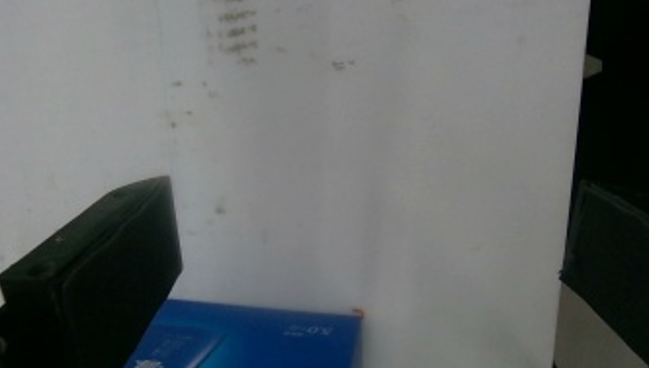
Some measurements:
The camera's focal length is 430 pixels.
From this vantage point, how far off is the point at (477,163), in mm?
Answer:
I'd say 296 mm.
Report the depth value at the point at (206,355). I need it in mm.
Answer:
The depth is 278 mm.
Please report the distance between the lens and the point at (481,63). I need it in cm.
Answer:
About 28 cm.
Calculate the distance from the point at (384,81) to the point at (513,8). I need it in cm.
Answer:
Close to 10 cm.
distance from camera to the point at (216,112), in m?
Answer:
That's 0.32 m.
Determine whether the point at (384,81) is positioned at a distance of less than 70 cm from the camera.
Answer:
Yep
